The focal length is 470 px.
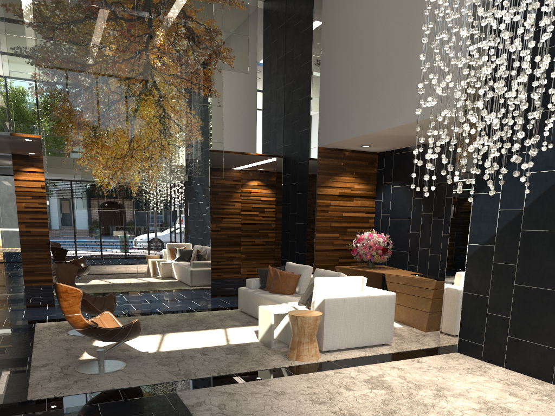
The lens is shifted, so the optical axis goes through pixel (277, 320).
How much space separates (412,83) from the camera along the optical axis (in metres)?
5.99

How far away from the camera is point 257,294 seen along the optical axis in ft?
23.6

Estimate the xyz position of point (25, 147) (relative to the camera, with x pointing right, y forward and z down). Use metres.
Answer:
(-4.75, 8.81, -3.27)

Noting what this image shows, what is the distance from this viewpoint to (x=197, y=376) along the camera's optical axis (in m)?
4.61

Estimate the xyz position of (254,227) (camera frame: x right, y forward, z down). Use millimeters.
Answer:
(-615, 12474, -2483)

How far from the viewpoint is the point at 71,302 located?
4371 millimetres

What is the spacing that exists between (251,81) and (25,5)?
3.83m

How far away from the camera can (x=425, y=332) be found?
662 cm

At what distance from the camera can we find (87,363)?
4.93 meters

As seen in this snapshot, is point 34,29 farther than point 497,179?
Yes

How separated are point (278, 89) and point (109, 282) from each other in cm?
491

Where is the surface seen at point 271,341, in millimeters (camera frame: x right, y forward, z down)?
(-75, 5646, 258)

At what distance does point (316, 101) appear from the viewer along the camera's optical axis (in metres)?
8.09

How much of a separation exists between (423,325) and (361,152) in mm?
3659

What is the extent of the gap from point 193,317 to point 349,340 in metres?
2.85

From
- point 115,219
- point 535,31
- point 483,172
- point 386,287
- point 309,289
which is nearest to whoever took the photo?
point 535,31

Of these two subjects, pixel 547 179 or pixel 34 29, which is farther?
pixel 34 29

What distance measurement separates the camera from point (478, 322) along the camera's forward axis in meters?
5.33

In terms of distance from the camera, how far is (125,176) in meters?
7.31

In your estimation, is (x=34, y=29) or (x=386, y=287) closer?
(x=34, y=29)

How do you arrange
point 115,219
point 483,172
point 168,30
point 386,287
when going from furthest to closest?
point 386,287 → point 115,219 → point 168,30 → point 483,172

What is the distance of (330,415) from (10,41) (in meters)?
6.64

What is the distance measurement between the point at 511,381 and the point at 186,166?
5.81 metres
